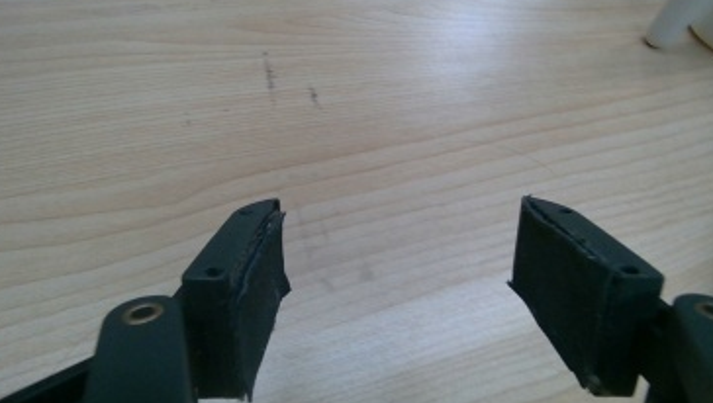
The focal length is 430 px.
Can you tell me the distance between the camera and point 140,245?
0.170 meters

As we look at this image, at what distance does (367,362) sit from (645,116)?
8.10 inches

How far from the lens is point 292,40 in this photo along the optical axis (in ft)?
0.795

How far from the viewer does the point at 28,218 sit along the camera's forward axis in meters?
0.172

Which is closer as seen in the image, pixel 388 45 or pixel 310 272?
pixel 310 272

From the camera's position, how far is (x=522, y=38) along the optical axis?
261 mm

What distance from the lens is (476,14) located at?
27.0cm

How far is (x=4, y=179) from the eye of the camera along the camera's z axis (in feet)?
0.594

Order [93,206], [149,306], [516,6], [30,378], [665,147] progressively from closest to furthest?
[149,306], [30,378], [93,206], [665,147], [516,6]

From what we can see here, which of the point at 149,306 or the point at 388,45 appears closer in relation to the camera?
the point at 149,306

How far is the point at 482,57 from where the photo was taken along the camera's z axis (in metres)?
0.248

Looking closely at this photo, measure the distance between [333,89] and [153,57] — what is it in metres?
0.098

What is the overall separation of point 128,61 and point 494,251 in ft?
0.680

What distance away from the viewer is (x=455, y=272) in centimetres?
17.5

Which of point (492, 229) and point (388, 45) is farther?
point (388, 45)

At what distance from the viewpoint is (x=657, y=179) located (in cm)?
21.1

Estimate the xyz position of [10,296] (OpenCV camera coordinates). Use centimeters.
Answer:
(-12.8, 3.5, 15.5)

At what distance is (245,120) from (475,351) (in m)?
0.146

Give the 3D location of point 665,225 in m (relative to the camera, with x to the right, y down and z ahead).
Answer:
(0.144, 0.011, 0.196)

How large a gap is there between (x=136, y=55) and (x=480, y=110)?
18.6cm

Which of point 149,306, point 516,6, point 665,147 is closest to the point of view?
point 149,306

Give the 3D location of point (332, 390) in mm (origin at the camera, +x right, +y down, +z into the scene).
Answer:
(-9, 66, 147)

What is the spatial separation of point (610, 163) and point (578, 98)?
0.045 m
